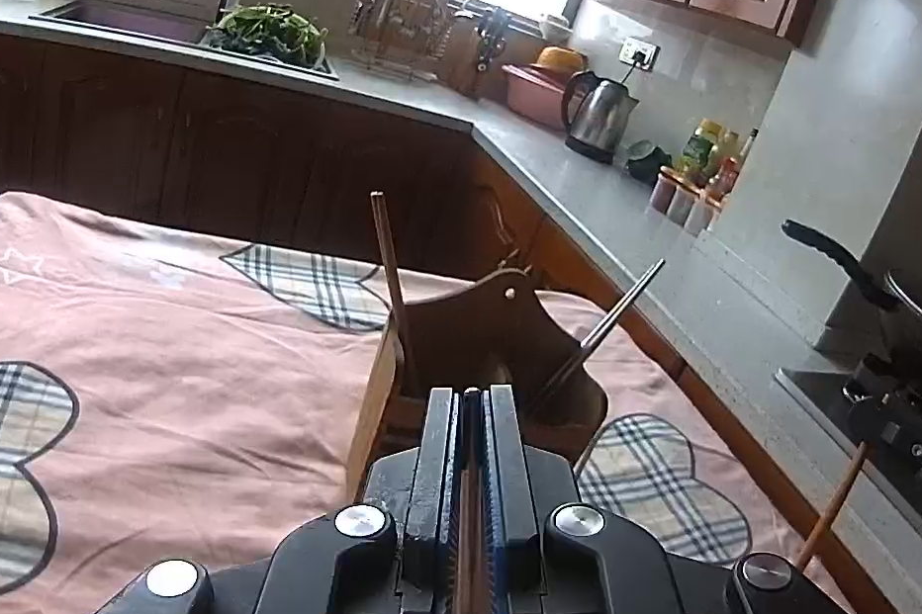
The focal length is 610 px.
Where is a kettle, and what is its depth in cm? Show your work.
Location: (599, 115)
Edges: (561, 100), (625, 128)
Size in pixels = √((625 - 561)² + (128 - 100)²) = 70 px
True size ≈ 19.8 cm
Distance from the camera = focal length · true size / size in pixels = 610 · 19.8 / 70 = 172.5 cm
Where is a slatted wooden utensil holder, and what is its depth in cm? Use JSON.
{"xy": [490, 333], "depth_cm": 41.4}
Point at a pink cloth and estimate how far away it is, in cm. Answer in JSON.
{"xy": [215, 400], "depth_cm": 44.3}
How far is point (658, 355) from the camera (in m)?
0.829
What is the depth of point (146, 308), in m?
0.506
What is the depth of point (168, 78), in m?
1.238
